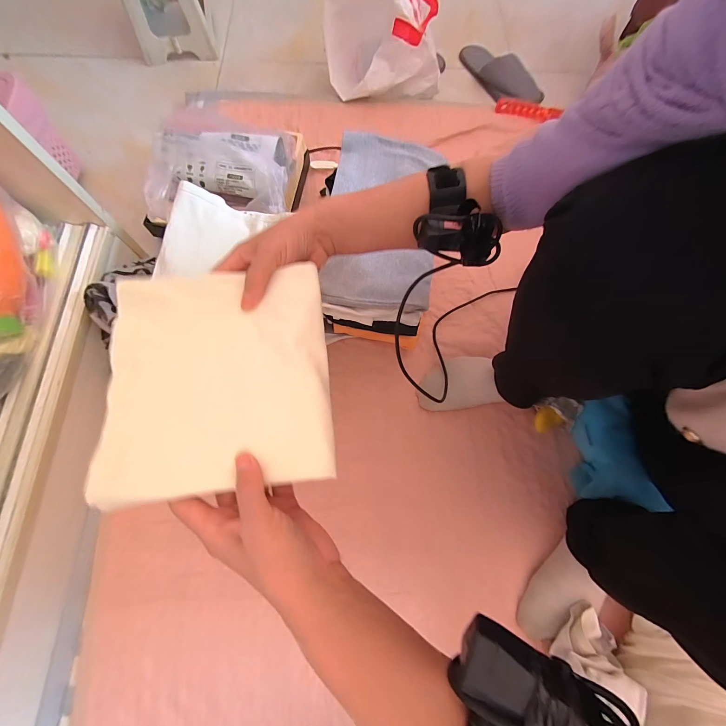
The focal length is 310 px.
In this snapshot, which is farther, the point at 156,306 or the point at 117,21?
the point at 117,21

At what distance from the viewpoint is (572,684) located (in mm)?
167

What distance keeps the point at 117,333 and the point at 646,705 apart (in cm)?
71.2

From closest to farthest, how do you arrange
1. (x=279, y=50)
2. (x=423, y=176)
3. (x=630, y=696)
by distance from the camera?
1. (x=423, y=176)
2. (x=630, y=696)
3. (x=279, y=50)

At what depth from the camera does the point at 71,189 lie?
1.453 ft

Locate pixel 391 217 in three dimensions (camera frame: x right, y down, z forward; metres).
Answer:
(0.030, -0.150, 0.322)

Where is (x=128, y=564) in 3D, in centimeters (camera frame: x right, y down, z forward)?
(-34.9, 30.0, 46.4)

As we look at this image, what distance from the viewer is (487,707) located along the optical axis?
16.1 centimetres

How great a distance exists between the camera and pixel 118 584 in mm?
451

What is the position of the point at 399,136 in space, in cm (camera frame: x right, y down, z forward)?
(9.0, -56.3, 77.4)

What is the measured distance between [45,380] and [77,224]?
0.874ft

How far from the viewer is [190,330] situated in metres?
0.284

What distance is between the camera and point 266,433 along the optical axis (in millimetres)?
258

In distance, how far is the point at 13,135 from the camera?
37.0 centimetres

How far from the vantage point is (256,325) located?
286 mm

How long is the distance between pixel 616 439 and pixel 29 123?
118.3 cm

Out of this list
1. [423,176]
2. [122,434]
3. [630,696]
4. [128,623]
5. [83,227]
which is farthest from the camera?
[83,227]

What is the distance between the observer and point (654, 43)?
16.3 cm

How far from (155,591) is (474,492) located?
19.74 inches

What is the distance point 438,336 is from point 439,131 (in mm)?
536

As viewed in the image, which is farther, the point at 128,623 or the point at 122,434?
the point at 128,623

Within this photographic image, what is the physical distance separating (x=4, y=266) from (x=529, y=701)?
65.6 centimetres

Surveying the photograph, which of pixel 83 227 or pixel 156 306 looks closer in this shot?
pixel 156 306
